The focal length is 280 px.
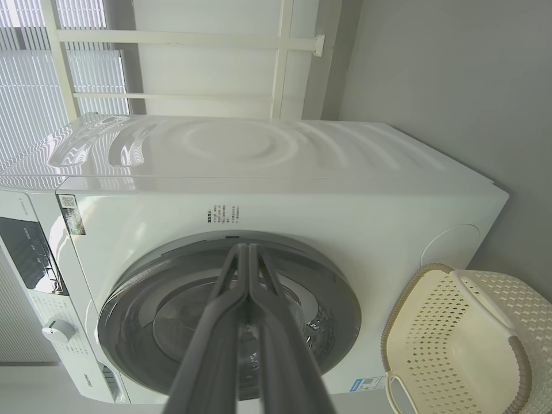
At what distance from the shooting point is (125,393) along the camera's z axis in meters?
0.602

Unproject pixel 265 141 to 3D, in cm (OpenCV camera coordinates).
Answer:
(-2.7, -14.6, 65.1)

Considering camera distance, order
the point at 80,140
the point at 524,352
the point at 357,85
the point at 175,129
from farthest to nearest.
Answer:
1. the point at 357,85
2. the point at 175,129
3. the point at 80,140
4. the point at 524,352

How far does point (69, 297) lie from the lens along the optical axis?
1.442 feet

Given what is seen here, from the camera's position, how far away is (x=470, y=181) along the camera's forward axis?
1.728 ft

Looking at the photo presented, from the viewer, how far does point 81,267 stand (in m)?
0.411

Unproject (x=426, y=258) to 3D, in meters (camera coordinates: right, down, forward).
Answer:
(0.265, 0.093, 0.529)

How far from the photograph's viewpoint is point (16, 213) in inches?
14.00

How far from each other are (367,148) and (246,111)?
2.527 feet

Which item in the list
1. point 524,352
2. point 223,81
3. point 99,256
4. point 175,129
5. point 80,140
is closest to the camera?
point 524,352

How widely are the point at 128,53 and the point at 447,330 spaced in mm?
1397

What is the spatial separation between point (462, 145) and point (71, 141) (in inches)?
31.09

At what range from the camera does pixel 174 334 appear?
52.7 cm

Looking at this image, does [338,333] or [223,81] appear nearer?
[338,333]

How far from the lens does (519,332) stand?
35.3cm

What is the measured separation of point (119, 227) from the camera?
391 mm

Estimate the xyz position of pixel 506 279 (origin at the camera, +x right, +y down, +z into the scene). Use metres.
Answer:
(0.353, 0.112, 0.461)

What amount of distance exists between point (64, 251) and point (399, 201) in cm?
52.5

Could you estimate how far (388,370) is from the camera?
23.28 inches

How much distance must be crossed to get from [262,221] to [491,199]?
1.231 ft

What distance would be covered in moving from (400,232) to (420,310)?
20.1 centimetres

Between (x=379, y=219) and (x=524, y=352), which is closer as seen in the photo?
(x=524, y=352)

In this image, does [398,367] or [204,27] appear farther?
[204,27]
